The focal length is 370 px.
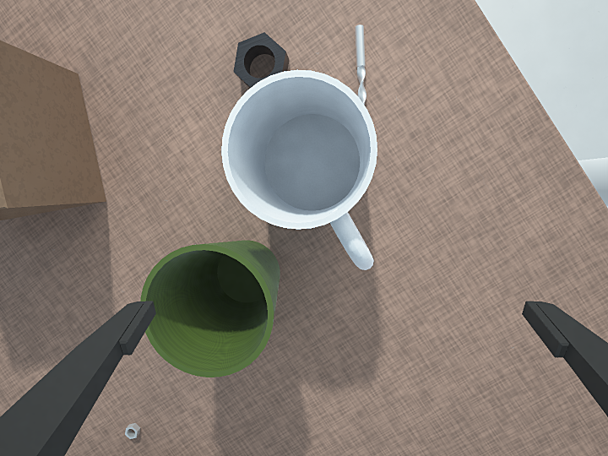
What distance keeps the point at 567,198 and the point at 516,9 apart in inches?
30.87

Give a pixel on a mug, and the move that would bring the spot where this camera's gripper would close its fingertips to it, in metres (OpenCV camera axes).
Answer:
(302, 154), offset (-0.010, -0.073, 0.154)

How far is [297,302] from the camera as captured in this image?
277mm

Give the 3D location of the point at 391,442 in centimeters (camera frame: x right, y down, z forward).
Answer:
(6.6, 16.2, 28.2)

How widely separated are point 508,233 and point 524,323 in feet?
0.213

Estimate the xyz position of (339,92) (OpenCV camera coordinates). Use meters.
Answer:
(0.016, -0.063, 0.175)

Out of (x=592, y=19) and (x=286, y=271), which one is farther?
(x=592, y=19)

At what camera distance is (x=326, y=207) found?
0.263m

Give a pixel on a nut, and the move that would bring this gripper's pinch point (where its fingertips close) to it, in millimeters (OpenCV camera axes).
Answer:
(254, 51), offset (-42, -141, 144)

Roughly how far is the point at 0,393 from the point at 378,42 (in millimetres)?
403

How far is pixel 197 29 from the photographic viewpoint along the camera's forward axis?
0.262 meters

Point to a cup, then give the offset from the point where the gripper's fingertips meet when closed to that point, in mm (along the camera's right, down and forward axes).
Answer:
[213, 306], offset (-71, 31, 148)

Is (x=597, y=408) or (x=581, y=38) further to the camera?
(x=581, y=38)

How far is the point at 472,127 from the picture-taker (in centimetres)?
25.2

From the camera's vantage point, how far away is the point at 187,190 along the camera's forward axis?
275mm

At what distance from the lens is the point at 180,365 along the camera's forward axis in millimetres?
196

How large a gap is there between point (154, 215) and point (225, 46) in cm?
13.2

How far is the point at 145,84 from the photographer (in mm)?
270

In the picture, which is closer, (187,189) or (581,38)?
(187,189)

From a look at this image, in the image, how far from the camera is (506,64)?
0.246 m
